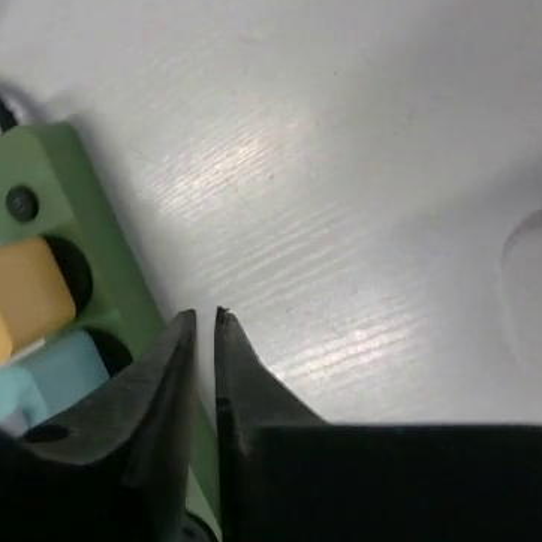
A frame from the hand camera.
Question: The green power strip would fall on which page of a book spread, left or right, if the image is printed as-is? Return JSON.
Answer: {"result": "left"}

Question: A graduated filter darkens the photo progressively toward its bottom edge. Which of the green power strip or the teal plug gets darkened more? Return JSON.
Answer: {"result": "the teal plug"}

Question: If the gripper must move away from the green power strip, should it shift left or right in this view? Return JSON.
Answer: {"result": "right"}

